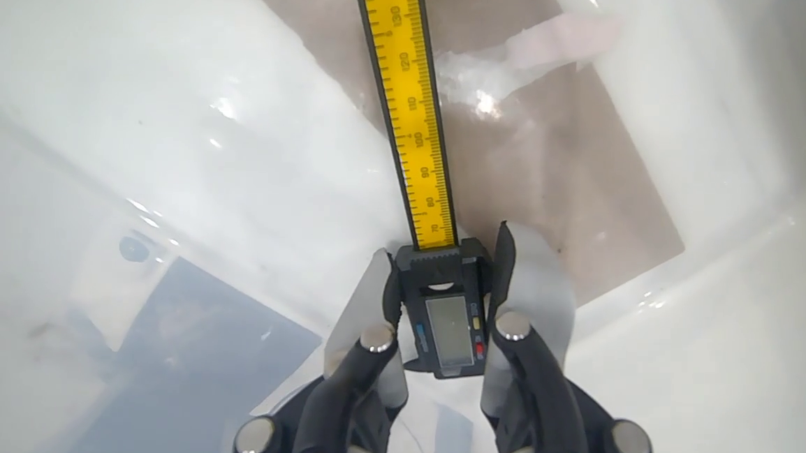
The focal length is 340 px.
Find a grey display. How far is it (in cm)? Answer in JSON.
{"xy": [450, 329], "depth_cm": 12.7}
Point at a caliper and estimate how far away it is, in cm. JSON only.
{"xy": [401, 79], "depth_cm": 8.5}
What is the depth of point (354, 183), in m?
0.109
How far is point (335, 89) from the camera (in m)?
0.093
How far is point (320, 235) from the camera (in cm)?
12.0
